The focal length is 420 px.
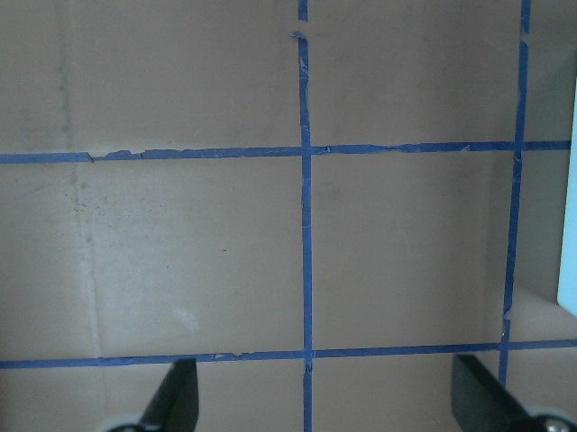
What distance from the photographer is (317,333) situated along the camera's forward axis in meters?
0.497

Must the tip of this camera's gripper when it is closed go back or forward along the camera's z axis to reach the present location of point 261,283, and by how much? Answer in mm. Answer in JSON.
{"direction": "forward", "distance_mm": 324}

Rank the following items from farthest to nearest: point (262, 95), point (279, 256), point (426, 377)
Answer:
point (426, 377) > point (279, 256) > point (262, 95)

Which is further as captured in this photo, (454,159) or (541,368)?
(541,368)

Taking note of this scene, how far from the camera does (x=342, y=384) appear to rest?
0.509m

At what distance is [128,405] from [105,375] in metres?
0.047

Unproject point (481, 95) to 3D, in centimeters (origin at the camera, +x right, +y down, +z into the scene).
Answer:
(20.6, -12.9, 45.6)

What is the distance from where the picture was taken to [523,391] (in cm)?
52.0

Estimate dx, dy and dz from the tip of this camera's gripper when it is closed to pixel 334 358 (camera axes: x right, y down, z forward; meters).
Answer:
(0.039, 0.116, 0.343)

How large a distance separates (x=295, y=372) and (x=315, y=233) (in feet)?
0.569

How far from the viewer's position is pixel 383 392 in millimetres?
513

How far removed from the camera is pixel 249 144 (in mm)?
456

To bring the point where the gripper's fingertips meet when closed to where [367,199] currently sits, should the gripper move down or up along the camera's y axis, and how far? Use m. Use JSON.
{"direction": "up", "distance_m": 0.076}

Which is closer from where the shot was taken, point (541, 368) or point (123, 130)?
point (123, 130)

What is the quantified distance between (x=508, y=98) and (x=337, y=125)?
19.0cm

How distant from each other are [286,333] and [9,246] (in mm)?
329

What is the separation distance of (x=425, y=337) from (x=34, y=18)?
1.830ft

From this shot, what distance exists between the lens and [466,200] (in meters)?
0.475

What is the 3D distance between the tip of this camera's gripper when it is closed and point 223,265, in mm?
332

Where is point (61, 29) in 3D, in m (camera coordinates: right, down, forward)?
(-0.241, -0.191, 0.430)

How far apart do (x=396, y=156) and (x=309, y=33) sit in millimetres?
161

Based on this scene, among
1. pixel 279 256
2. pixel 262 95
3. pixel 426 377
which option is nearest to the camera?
pixel 262 95

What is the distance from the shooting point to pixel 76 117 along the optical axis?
445 mm

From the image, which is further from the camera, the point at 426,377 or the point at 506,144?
the point at 426,377

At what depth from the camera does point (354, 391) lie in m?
0.511

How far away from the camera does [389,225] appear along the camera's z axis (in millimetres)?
477

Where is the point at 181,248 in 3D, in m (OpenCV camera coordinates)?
(-0.127, 0.041, 0.473)
